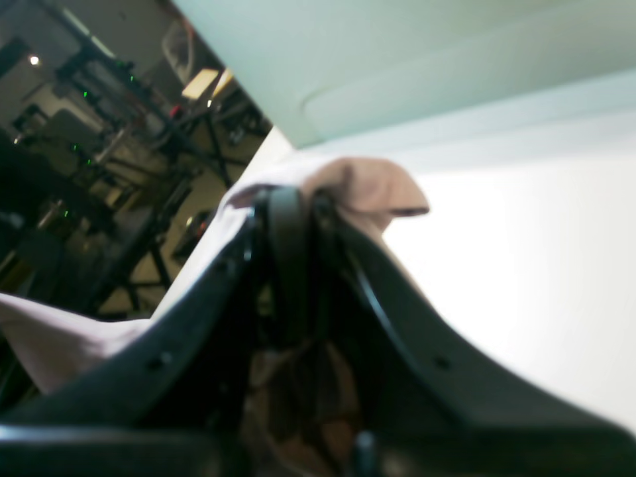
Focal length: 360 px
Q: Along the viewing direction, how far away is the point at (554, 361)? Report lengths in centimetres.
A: 30.5 centimetres
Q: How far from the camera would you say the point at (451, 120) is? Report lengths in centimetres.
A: 57.0 centimetres
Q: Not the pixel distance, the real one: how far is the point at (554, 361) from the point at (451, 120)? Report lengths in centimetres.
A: 38.8 centimetres
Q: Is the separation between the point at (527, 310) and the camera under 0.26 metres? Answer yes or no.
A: No
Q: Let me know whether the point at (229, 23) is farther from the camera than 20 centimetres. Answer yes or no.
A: Yes
